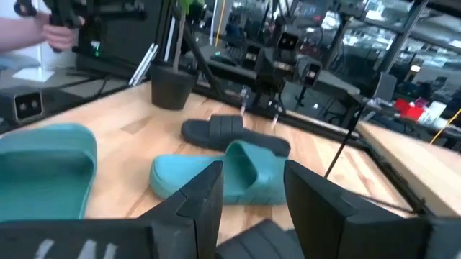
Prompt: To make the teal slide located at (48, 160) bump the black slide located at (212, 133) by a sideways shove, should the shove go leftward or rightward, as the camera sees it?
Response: rightward

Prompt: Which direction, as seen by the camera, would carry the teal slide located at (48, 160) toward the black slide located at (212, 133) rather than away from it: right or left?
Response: right

